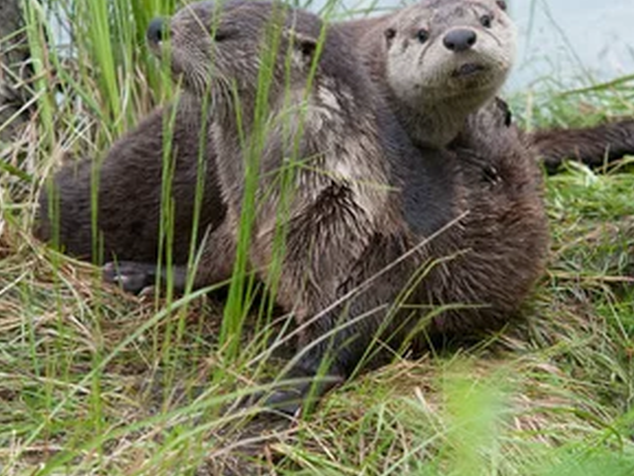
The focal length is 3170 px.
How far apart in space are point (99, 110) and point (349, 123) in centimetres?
138

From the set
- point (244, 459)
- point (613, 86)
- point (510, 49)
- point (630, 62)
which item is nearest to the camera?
point (244, 459)

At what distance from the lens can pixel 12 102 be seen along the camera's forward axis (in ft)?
26.2

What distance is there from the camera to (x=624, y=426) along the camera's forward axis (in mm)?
5295

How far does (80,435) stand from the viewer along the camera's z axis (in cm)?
498

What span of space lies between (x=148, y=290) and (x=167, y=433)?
147 centimetres

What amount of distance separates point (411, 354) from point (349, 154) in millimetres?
521

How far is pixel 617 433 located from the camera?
16.6 ft

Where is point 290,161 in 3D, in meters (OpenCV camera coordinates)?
(-0.05, -0.14, 5.63)

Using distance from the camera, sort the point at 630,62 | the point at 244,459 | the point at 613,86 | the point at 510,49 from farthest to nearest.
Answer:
the point at 630,62
the point at 613,86
the point at 510,49
the point at 244,459

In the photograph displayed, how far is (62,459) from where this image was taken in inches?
171

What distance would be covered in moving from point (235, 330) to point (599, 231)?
5.57 feet

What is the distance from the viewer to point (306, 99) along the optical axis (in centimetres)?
580

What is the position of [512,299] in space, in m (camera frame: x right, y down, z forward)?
(0.40, 0.13, 6.52)

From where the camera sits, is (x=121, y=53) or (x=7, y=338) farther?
(x=121, y=53)

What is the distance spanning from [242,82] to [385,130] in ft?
1.03

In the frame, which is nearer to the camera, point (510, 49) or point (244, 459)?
point (244, 459)

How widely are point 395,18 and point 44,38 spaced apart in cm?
117

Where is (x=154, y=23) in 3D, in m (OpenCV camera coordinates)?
(-0.31, -0.42, 6.17)

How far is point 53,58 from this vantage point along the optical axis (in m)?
7.44

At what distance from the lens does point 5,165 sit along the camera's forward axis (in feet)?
22.4

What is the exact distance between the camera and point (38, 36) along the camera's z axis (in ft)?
23.3

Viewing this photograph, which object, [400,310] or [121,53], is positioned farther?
[121,53]
